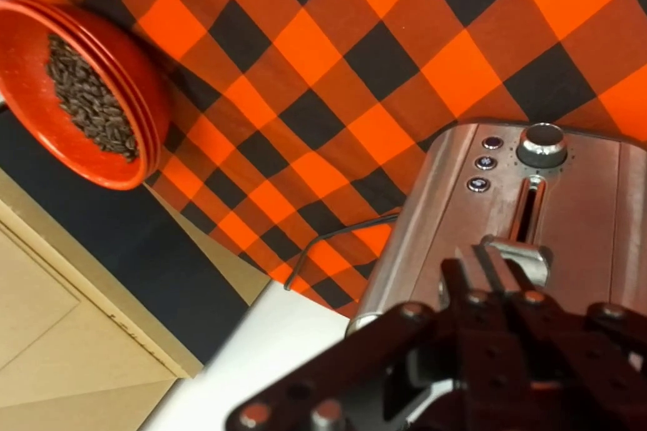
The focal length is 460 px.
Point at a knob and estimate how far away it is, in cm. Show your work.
Pixel: (542, 147)
Edge pixels: (518, 146), (565, 146)
Apparent size = 565 - 518 = 47 px
True size ≈ 2.6 cm
Distance = focal length · true size / apparent size = 460 · 2.6 / 47 = 25.4 cm
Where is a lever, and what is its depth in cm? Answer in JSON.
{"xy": [532, 261], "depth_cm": 20.3}
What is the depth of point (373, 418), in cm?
11.1
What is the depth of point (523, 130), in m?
0.265
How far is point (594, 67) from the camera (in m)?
0.267
